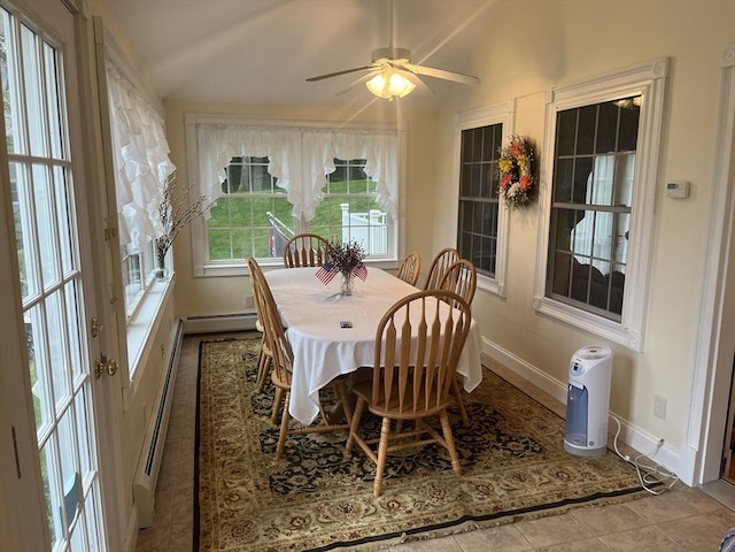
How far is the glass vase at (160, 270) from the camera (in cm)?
451.8
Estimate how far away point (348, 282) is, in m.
3.50
